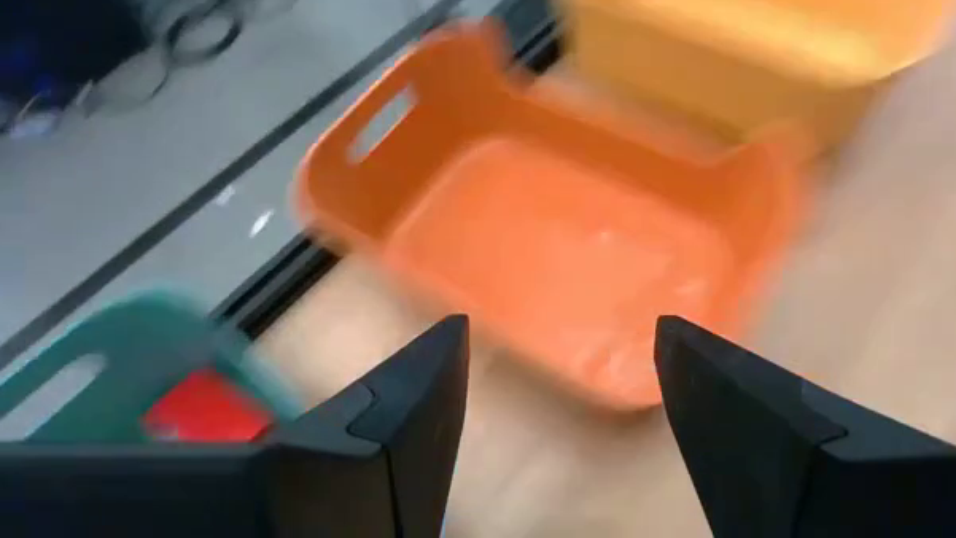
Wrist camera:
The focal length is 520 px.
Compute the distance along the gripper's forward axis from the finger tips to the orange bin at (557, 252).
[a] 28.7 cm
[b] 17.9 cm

[b] 17.9 cm

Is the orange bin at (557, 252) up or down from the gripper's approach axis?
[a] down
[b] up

[a] down

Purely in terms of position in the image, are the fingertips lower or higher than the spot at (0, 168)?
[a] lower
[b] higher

[a] lower

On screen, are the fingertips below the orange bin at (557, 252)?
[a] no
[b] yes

[b] yes

